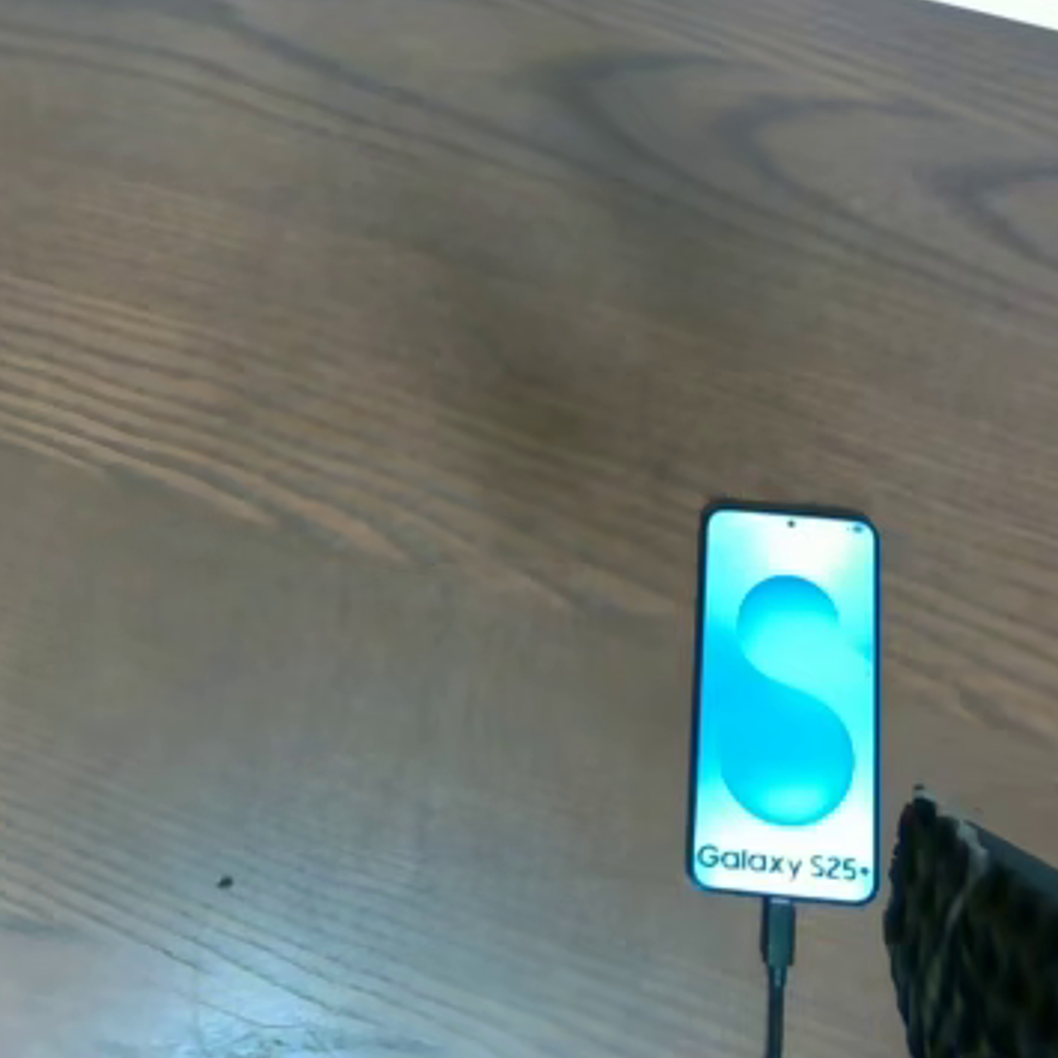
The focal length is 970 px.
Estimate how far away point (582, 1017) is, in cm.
37.7
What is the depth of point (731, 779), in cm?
39.1
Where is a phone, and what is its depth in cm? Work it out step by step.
Location: (782, 794)
Edge pixels: (783, 508), (783, 895)
Size in the image = 895 − 508 = 387 px
True size ≈ 15.8 cm
Depth = focal length × true size / size in the image = 970 × 15.8 / 387 = 39.6 cm
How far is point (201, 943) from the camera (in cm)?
38.4
